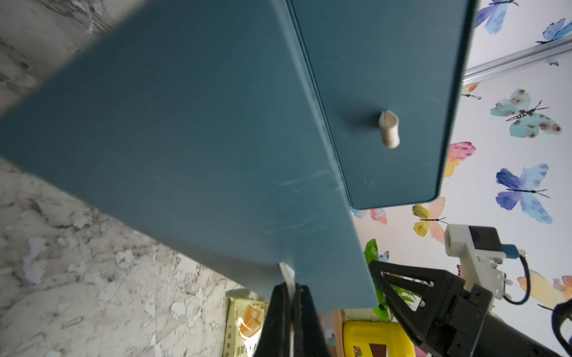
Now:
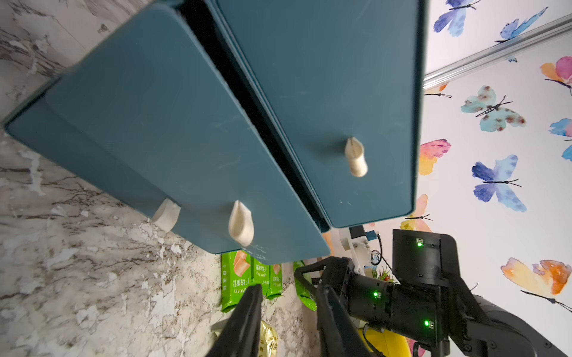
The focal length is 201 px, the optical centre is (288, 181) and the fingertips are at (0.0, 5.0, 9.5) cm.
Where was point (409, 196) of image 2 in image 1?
[435, 180]
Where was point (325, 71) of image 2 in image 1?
[369, 37]
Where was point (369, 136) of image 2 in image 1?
[404, 109]
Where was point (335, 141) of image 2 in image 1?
[368, 114]
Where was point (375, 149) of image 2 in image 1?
[409, 123]
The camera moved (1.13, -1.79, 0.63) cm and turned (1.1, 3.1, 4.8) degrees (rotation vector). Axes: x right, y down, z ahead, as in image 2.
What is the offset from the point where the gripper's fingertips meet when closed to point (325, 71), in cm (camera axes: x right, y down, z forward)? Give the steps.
Same point in image 1: (369, 37)
Lens distortion: small
With the camera's turn undone = (369, 37) rotated by (-1.1, -3.1, -4.8) degrees = (344, 40)
Shift in y = 40 - 71 = -31 px
Pixels from centre = 40 - 181 = -141 px
Depth = (focal length * move down - pixels from centre * move ahead) / shift = (201 * (-1.79) - (-141) * 0.63) / (-31) = (-359.79 - (-88.83)) / (-31) = -270.96 / (-31) = 8.7 cm
Right of the camera: about 1.6 cm
Down from the camera: about -4.5 cm
Offset = (right, down, depth) - fingertips = (1.6, -4.5, 8.7) - (0.0, 5.0, 9.5) = (1.6, -9.5, -0.8) cm
Is that point where the fingertips would close? no
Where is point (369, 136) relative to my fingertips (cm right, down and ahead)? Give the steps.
Same point in image 1: (404, 109)
Lens distortion: small
With the camera's turn undone = (404, 109) rotated by (-1.1, -3.1, -4.8) degrees = (383, 107)
Shift in y = 107 - 136 = -29 px
Pixels from centre = 107 - 181 = -74 px
Depth = (focal length * move down - pixels from centre * move ahead) / shift = (201 * (-1.79) - (-74) * 0.63) / (-29) = (-359.79 - (-46.62)) / (-29) = -313.17 / (-29) = 10.8 cm
Right of the camera = (x - centre x) * depth / focal length = (369 - 288) * 10.8 / 201 = 4.4 cm
Down from the camera = (y - centre y) * depth / focal length = (136 - 181) * 10.8 / 201 = -2.4 cm
Offset = (right, down, depth) - fingertips = (4.4, -2.4, 10.8) - (0.0, 5.0, 9.5) = (4.4, -7.4, 1.3) cm
Is that point where the fingertips would close? no
